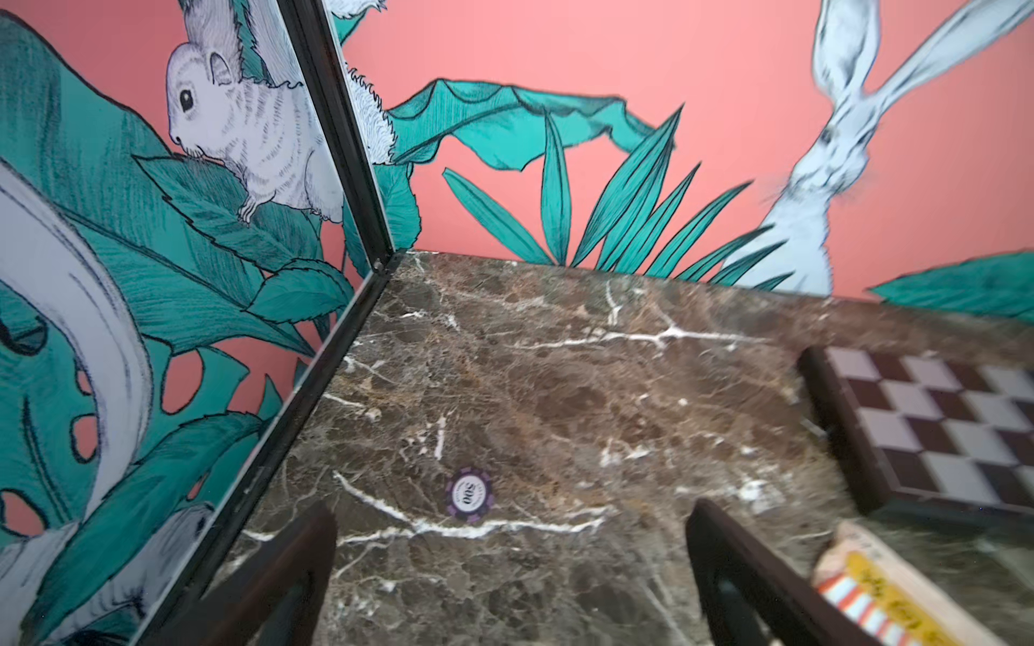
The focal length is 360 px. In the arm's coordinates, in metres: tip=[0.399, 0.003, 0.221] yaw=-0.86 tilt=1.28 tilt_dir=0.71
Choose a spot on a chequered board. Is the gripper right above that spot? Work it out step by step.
Chequered board: at (917, 429)
Going straight down, the gripper lands at: (511, 639)
Error right in the image ≈ 0.333 m
Error up in the image ≈ 0.118 m
Image right, in the arm's axes = (cos(yaw), sin(yaw)) = (cos(-0.86), sin(-0.86)) = (0.652, -0.758)
Image up, in the arm's axes = (-sin(yaw), cos(yaw)) = (0.758, 0.652)
Move = error right * image right + error up * image up = 0.333 * (0.652, -0.758) + 0.118 * (0.758, 0.652) = (0.307, -0.175) m
Goal = tip + move = (0.399, 0.003) + (0.307, -0.175) = (0.706, -0.172) m
Distance to move = sqrt(0.307^2 + (-0.175)^2) = 0.353 m
Lined up (within 0.02 m)? 0.353 >= 0.02, so no
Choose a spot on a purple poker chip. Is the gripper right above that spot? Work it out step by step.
Purple poker chip: at (468, 490)
Going straight down, the gripper lands at: (511, 639)
Error right in the image ≈ -0.035 m
Error up in the image ≈ 0.090 m
Image right, in the arm's axes = (cos(yaw), sin(yaw)) = (cos(-0.86), sin(-0.86)) = (0.652, -0.758)
Image up, in the arm's axes = (-sin(yaw), cos(yaw)) = (0.758, 0.652)
Move = error right * image right + error up * image up = -0.035 * (0.652, -0.758) + 0.090 * (0.758, 0.652) = (0.045, 0.085) m
Goal = tip + move = (0.399, 0.003) + (0.045, 0.085) = (0.444, 0.088) m
Distance to move = sqrt(0.045^2 + 0.085^2) = 0.096 m
Lined up (within 0.02 m)? 0.096 >= 0.02, so no
